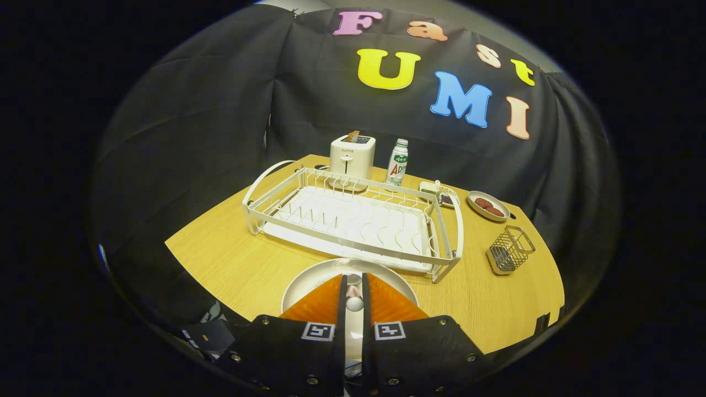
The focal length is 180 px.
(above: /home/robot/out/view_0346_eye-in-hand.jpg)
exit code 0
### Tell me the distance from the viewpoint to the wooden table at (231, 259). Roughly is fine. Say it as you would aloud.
eleven inches

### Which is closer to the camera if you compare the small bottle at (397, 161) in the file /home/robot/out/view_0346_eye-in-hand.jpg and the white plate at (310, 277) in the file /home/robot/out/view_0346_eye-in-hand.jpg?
the white plate

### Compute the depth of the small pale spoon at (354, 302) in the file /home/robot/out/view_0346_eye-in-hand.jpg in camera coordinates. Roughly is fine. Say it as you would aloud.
four inches

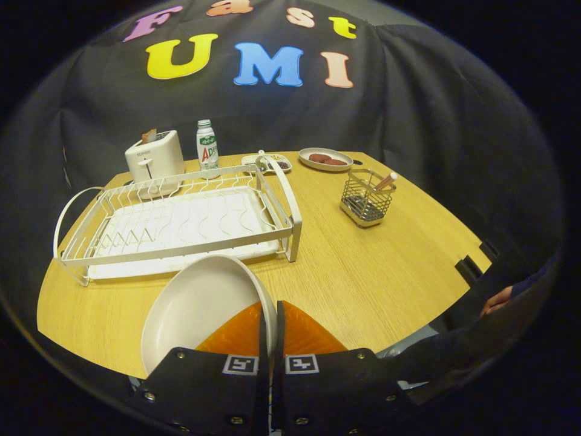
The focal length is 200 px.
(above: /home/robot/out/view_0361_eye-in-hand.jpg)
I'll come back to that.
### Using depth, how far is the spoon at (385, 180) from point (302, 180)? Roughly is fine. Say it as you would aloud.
twelve inches

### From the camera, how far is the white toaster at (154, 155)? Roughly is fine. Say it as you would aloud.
fourteen inches

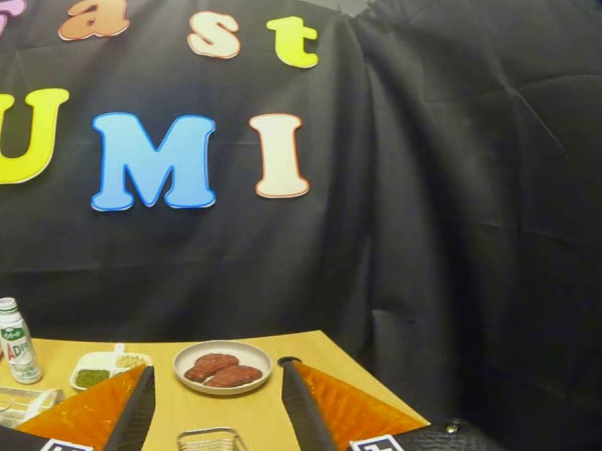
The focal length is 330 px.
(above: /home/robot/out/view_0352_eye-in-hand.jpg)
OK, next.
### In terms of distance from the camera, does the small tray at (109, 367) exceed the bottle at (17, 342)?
yes

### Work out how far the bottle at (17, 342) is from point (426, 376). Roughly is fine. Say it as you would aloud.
forty inches

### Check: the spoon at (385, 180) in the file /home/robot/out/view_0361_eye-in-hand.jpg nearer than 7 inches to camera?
no

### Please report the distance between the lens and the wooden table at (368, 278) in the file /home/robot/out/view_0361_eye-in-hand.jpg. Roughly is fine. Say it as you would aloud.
eleven inches

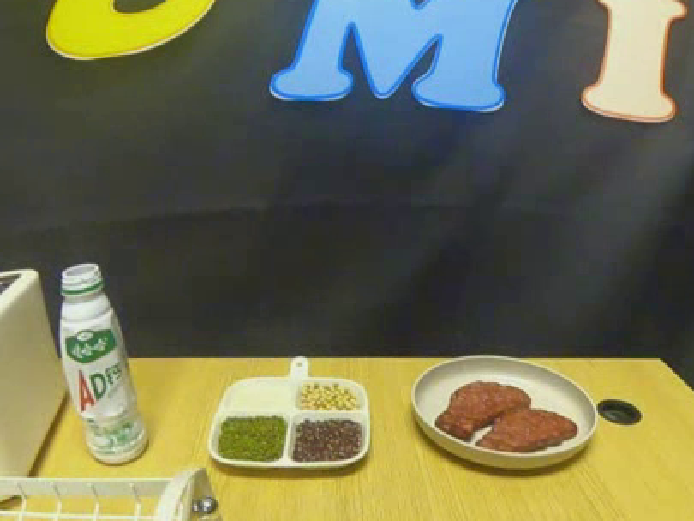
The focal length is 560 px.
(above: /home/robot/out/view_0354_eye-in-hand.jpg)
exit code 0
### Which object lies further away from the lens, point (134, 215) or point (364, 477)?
point (134, 215)

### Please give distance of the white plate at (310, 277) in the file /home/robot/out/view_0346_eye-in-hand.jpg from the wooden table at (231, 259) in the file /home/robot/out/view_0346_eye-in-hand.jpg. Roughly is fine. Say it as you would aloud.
seven inches

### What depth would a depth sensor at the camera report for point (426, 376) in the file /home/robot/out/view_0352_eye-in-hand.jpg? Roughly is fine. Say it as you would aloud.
thirty-three inches

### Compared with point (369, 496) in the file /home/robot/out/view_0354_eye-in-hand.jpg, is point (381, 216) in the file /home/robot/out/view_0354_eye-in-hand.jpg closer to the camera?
no

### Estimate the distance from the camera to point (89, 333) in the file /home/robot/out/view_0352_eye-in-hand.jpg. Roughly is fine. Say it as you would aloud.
twenty-eight inches

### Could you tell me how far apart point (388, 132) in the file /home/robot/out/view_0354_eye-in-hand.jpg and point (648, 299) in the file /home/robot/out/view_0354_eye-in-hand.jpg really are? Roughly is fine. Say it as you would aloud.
twenty-one inches

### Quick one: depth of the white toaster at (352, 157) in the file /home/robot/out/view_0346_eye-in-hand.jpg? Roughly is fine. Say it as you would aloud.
nineteen inches

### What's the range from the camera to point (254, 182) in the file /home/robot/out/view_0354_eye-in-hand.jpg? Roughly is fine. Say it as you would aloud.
thirty-one inches

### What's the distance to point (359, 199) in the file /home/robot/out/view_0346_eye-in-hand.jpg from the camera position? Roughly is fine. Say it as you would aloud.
twenty inches

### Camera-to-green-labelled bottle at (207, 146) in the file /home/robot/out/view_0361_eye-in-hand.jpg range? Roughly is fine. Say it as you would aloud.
eighteen inches

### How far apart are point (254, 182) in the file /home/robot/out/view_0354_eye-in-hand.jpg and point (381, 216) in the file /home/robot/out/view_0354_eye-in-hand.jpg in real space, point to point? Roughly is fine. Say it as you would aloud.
eight inches

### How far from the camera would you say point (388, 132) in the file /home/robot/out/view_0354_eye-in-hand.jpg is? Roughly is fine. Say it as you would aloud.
thirty-two inches

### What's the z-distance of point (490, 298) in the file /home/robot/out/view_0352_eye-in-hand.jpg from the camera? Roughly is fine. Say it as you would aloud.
twenty-eight inches

